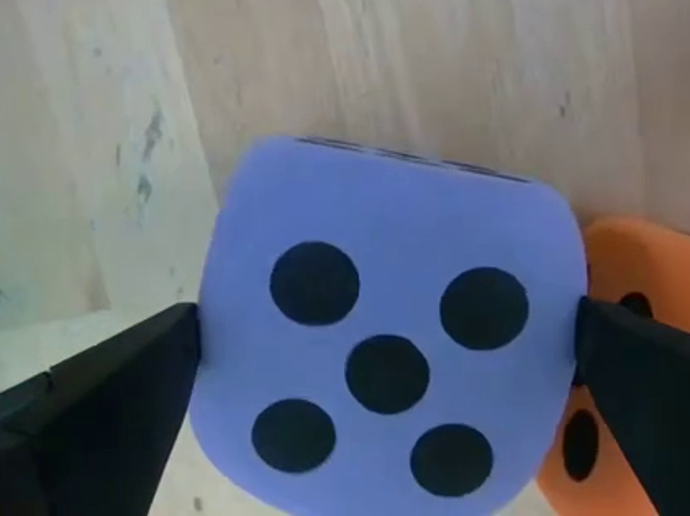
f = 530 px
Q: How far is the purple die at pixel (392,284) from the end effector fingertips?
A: The Euclidean distance from the gripper fingertips to the purple die at pixel (392,284) is 10 mm.
